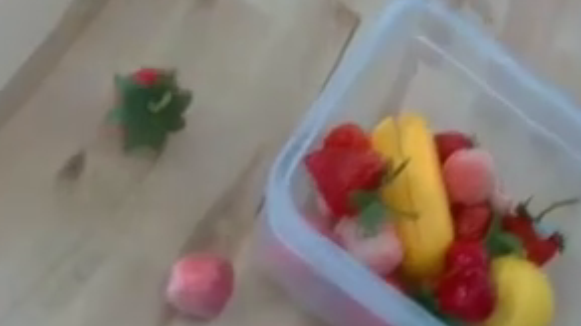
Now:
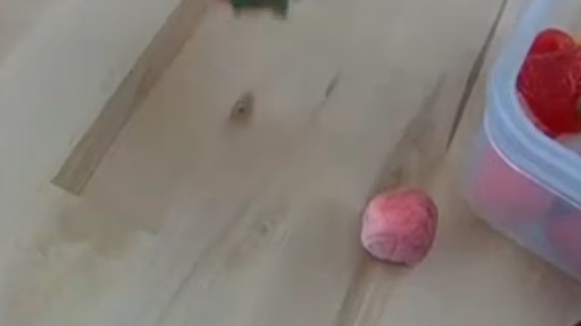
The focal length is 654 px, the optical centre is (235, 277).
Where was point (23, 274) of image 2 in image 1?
out of view
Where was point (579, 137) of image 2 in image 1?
[353, 221]
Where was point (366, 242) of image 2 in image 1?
[170, 298]
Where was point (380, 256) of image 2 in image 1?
[182, 310]
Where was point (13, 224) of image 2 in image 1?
out of view
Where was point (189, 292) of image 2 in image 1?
out of view
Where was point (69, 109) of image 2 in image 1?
out of view
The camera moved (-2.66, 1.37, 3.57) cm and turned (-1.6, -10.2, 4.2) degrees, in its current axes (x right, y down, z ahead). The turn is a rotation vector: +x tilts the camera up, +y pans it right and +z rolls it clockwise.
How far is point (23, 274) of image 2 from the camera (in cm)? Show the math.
Match in image 1: out of view, so can't triangulate
Depth ≈ 22.7 cm
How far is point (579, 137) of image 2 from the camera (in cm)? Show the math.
Match in image 1: (353, 221)
Lens distortion: small
Corrected for the turn = (353, 221) rotated by (1.6, 10.2, -4.2) degrees = (474, 186)
Shift in x = 474 - 579 = -105 px
Pixels from centre = 474 - 235 = 239 px
Depth = (focal length · move right - pixels from centre · move ahead) / shift = (654 · (-2.66) - 239 · 3.57) / (-105) = (-1739.64 - 853.23) / (-105) = -2592.87 / (-105) = 24.7 cm
